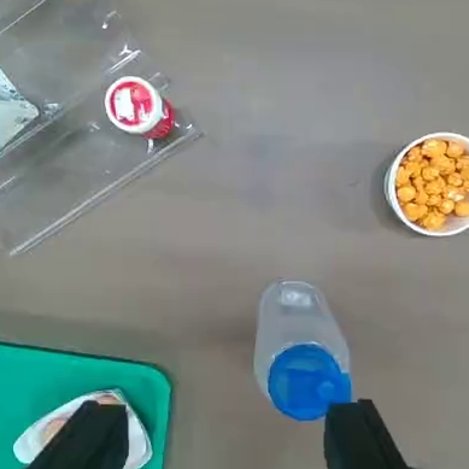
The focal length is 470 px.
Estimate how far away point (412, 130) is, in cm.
57.9
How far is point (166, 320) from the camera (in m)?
0.627
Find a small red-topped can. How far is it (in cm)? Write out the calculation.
Location: (136, 107)
Edge pixels: (120, 128), (157, 92)
Apparent span = sqrt((157 - 120)^2 + (128 - 92)^2) = 52 px
Physical span: about 5.3 cm
Distance = focal length * physical span / apparent span = 470 * 5.3 / 52 = 47.9 cm
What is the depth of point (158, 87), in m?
0.577
